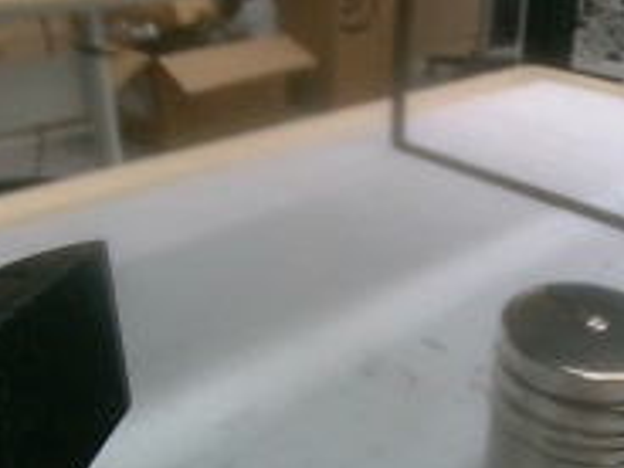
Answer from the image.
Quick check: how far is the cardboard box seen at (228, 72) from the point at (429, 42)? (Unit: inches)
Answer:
It comes to 44.6 inches.
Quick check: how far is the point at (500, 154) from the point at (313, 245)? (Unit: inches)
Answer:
It comes to 7.1 inches.
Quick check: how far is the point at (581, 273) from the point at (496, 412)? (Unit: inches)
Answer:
It comes to 7.7 inches.
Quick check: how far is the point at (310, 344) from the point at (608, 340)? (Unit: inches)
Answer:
It comes to 6.1 inches.
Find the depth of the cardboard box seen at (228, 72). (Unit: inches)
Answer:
That's 91.7 inches.
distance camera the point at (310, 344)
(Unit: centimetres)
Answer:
29.1 centimetres.
